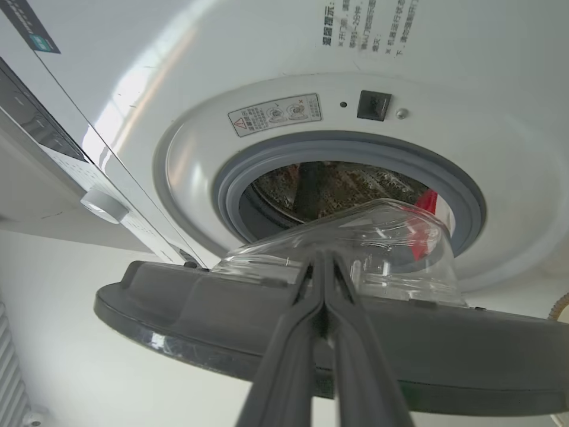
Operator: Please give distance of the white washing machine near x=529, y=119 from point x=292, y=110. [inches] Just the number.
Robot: 6.5
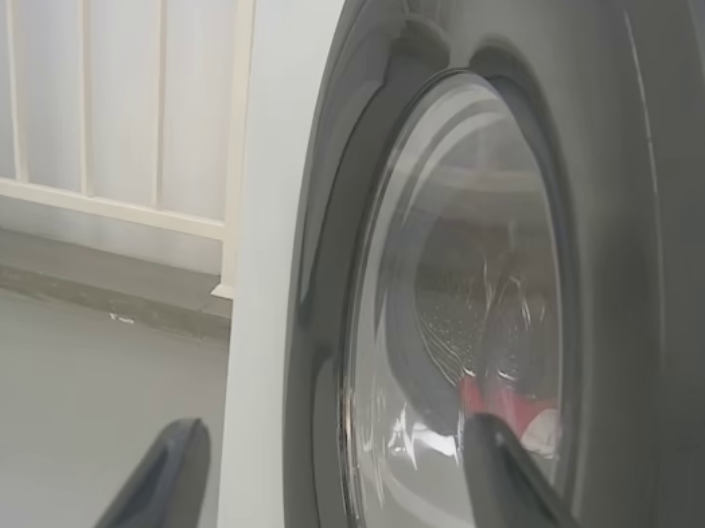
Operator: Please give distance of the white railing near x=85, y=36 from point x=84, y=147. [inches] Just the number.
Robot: 9.1
